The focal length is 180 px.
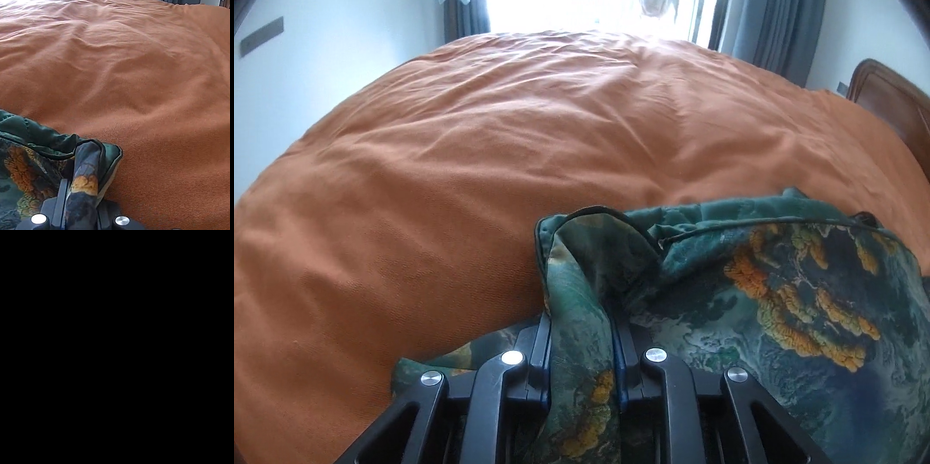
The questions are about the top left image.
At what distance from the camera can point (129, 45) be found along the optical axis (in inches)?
13.02

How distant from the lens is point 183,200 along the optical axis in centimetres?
12.7

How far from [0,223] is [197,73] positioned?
34.0cm

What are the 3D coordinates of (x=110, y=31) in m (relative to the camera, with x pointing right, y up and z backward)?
(-0.004, 0.189, -0.383)

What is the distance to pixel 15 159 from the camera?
115 millimetres

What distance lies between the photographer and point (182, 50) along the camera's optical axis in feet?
1.195

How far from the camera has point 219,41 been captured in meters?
0.507

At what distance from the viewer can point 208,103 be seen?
23.3cm

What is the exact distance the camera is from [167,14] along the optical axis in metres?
0.666

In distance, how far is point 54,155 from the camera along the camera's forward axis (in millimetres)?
122

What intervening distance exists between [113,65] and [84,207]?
0.218 metres

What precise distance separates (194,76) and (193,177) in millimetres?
193

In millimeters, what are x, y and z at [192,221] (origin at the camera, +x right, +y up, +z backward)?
(64, -78, -113)

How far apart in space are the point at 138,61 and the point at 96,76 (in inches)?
3.43

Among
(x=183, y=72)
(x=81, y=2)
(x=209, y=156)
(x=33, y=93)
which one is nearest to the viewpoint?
(x=209, y=156)

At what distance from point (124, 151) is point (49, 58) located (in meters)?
0.191

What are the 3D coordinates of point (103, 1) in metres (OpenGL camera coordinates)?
(-0.028, 0.548, -0.745)

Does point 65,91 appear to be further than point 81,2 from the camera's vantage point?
No

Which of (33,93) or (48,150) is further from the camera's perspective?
(33,93)

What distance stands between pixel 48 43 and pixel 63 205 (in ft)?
0.973

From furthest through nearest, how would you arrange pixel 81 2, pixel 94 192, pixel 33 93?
1. pixel 81 2
2. pixel 33 93
3. pixel 94 192

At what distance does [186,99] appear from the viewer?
22.9 centimetres

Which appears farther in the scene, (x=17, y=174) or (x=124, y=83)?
(x=124, y=83)
